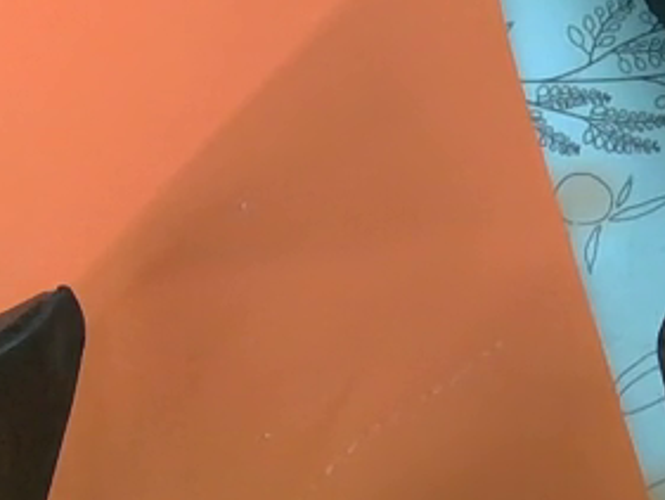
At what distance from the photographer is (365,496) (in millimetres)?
170

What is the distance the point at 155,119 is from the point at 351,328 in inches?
2.27

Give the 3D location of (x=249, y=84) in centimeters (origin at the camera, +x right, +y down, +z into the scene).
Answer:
(-1.7, -3.4, 18.8)

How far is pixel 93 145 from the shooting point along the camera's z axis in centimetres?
18.7

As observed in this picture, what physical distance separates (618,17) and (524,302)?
0.207 ft

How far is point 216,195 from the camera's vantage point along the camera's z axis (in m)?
0.183

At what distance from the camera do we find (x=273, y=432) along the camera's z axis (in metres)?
0.173

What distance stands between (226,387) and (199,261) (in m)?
0.024

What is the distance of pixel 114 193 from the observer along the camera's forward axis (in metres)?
0.185

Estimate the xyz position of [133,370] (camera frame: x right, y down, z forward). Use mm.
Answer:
(-37, 22, 177)

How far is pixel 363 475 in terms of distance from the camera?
6.71 inches

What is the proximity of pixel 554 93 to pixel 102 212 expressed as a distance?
9.3 centimetres

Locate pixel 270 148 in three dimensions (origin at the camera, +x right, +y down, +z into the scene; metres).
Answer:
(-0.012, -0.020, 0.185)

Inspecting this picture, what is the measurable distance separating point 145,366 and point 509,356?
0.068 m

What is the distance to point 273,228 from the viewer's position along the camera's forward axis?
18.1cm

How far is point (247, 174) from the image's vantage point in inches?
7.25

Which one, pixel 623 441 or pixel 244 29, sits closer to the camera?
pixel 623 441

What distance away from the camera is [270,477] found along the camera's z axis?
0.562 feet

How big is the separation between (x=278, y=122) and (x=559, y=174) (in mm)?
57
